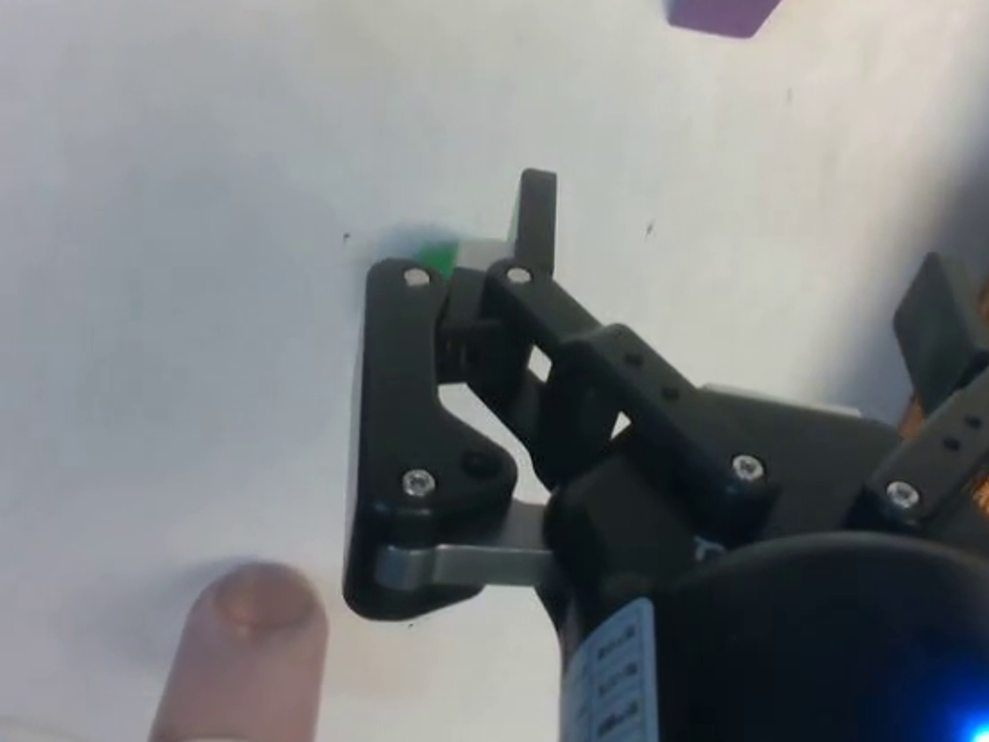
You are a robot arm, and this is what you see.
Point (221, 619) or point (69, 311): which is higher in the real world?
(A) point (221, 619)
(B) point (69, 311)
A
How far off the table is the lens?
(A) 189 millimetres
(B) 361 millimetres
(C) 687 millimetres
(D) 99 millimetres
B
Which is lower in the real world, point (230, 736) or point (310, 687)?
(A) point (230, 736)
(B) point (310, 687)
B
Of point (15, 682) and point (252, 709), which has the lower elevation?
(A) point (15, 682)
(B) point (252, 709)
A
